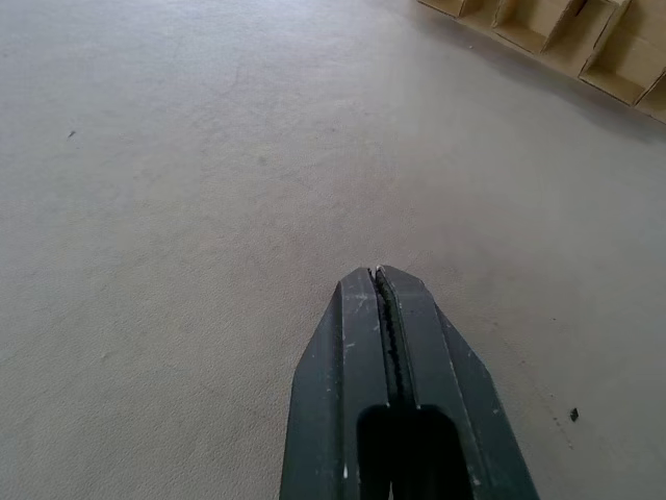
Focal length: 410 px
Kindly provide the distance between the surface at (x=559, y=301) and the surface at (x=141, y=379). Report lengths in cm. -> 11.1 cm
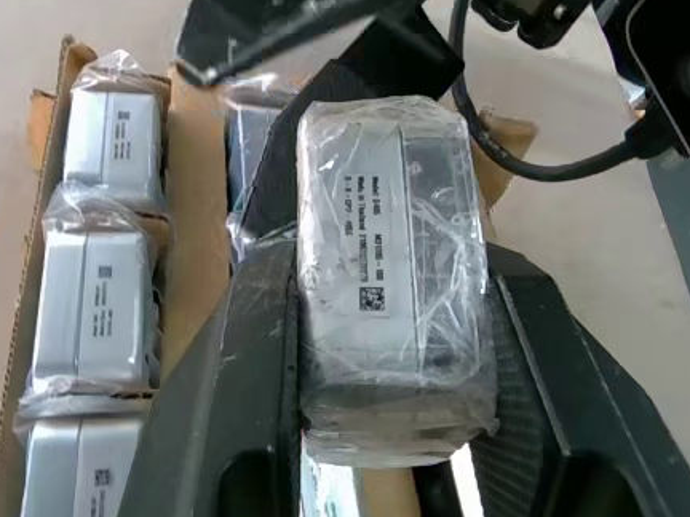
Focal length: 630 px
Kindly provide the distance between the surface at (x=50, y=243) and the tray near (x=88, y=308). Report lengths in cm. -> 2.2 cm
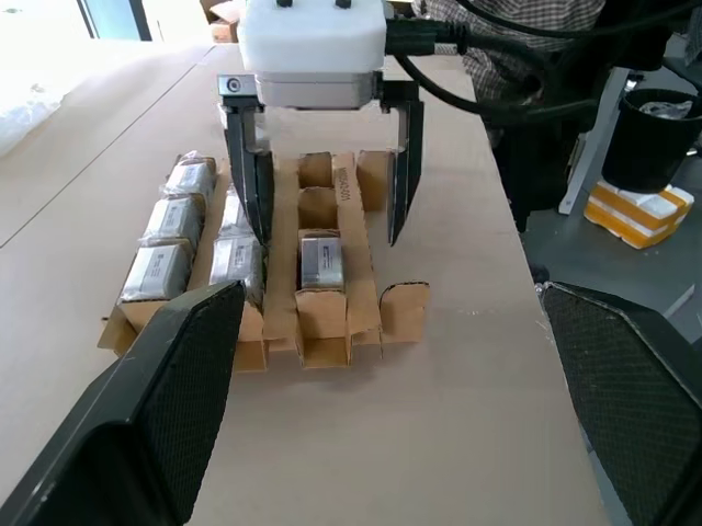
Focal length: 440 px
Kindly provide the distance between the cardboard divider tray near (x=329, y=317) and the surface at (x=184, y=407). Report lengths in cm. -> 15.6 cm
